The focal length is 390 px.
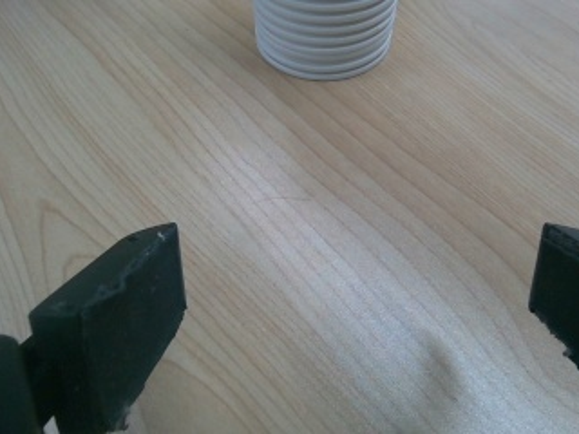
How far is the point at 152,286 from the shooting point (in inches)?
3.15

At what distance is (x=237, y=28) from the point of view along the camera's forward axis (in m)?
0.22

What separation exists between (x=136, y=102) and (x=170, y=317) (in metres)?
0.14

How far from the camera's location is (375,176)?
16.6 centimetres

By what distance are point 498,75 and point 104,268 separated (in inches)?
7.98

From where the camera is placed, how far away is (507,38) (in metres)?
0.21

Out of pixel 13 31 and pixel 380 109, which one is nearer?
pixel 380 109

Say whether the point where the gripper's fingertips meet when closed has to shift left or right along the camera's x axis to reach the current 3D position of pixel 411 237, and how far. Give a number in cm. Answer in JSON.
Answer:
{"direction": "right", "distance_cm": 3.0}

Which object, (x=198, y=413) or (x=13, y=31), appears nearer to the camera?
(x=198, y=413)

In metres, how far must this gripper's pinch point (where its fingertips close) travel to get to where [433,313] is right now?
0.05

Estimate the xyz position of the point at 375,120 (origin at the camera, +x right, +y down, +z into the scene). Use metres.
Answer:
(0.040, -0.045, 0.181)

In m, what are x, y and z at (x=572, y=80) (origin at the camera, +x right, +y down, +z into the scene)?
(0.145, -0.070, 0.189)

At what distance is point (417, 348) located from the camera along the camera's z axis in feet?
0.42

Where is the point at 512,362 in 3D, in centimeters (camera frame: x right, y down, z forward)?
(7.4, 4.8, 12.5)

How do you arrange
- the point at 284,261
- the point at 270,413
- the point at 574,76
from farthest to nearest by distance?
1. the point at 574,76
2. the point at 284,261
3. the point at 270,413

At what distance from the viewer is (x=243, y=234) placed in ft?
0.51

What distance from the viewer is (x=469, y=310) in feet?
0.44

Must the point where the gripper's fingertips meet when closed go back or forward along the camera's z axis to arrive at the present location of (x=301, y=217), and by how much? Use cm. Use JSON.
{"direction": "forward", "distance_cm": 4.6}

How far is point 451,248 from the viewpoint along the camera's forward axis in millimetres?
146

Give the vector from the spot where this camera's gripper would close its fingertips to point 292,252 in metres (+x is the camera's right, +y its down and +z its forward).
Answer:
(-0.017, 0.007, 0.038)

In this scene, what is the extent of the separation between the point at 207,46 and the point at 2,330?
15.9 cm

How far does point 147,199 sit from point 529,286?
15.2 cm

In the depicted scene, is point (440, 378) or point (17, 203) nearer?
point (440, 378)

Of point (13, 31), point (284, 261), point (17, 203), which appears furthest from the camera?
point (13, 31)

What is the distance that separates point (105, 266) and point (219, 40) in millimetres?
177

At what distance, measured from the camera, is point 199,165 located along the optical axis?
0.17 metres

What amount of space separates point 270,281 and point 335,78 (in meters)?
0.11
